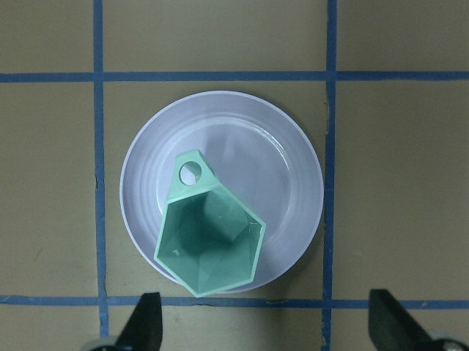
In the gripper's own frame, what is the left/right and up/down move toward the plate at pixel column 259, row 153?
0.4 inches right, then 2.3 inches up

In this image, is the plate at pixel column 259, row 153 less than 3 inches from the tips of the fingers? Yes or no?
no

